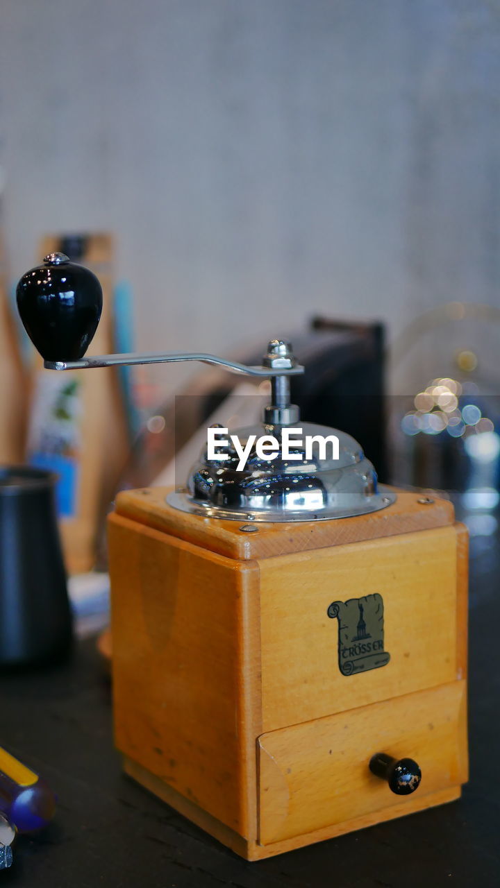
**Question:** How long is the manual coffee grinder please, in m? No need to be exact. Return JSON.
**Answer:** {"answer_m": 0.26}

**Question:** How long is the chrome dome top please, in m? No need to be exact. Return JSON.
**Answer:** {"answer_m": 0.09}

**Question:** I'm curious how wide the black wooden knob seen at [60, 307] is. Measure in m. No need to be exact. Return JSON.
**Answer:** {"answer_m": 0.04}

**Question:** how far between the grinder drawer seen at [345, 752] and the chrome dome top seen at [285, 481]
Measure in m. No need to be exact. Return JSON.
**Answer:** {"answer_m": 0.11}

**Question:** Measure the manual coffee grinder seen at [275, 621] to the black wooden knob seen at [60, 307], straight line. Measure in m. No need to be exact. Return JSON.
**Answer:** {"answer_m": 0.14}

